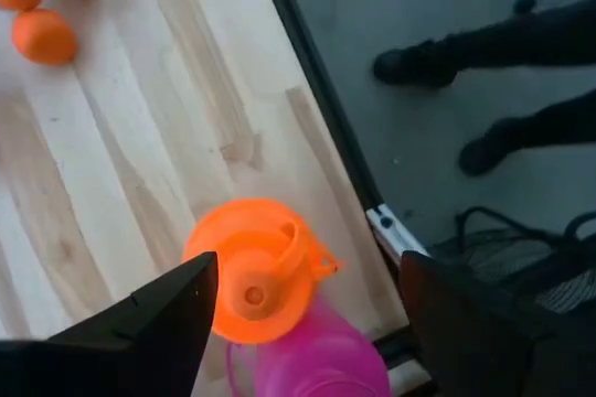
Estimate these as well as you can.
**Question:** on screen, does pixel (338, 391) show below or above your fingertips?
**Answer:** below

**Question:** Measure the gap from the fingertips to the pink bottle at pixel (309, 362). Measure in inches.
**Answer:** ~3.7 inches

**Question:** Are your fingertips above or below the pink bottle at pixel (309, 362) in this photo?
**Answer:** above

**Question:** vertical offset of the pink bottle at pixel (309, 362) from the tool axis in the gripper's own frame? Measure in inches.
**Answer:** 3.3 inches down

